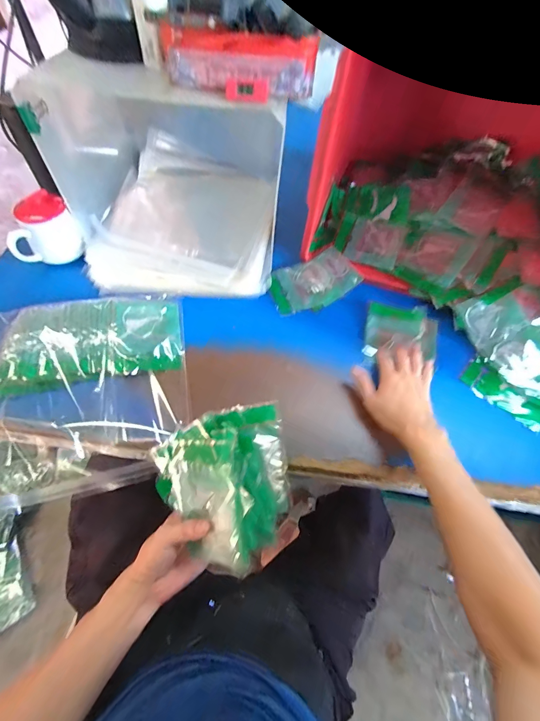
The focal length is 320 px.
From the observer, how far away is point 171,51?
0.391m

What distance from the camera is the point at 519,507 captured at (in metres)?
0.466

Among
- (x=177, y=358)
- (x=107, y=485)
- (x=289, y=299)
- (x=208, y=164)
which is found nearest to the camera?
(x=107, y=485)

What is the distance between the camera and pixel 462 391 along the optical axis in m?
0.540

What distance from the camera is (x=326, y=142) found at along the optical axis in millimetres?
462

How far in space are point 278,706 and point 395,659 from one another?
83.0cm

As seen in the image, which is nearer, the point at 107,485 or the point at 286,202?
the point at 107,485

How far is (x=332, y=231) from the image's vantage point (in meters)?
0.672

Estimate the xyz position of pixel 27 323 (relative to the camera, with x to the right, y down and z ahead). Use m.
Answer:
(-0.398, -0.061, 0.518)

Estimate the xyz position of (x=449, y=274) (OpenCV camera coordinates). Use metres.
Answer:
(0.338, -0.163, 0.594)

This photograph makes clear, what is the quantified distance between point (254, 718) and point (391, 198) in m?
0.823

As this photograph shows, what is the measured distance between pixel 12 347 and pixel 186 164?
57.5 centimetres

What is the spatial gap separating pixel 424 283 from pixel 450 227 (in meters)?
0.128

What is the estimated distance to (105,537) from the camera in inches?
18.34

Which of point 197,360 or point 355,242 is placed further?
point 355,242

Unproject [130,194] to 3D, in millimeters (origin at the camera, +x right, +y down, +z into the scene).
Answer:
(-310, -369, 700)

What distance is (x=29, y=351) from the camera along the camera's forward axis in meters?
0.487

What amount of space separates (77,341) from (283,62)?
485mm

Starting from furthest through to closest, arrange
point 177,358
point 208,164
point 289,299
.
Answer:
point 208,164, point 289,299, point 177,358

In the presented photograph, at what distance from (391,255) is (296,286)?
0.201 meters

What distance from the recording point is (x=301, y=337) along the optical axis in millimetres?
578

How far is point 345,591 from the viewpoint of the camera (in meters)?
0.535

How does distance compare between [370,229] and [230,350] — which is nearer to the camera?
[230,350]
